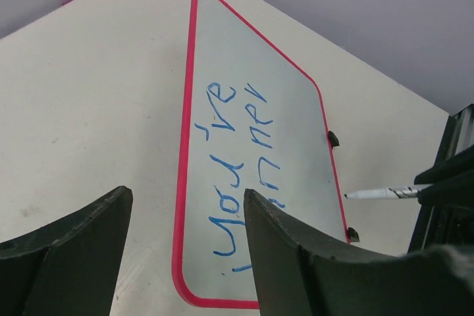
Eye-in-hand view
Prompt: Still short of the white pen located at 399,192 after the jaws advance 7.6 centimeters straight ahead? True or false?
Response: false

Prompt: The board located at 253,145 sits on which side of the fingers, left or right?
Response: My answer: right.

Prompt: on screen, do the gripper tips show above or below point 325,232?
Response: The gripper tips appear above point 325,232 in the image.

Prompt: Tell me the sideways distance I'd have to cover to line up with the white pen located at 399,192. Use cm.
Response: 16.6 centimeters right to line up with the white pen located at 399,192.

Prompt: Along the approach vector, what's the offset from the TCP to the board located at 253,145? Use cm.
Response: 12.3 centimeters along the approach axis.

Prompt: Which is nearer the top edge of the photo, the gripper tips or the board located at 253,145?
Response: The board located at 253,145 is nearer the top of the photo than the gripper tips.

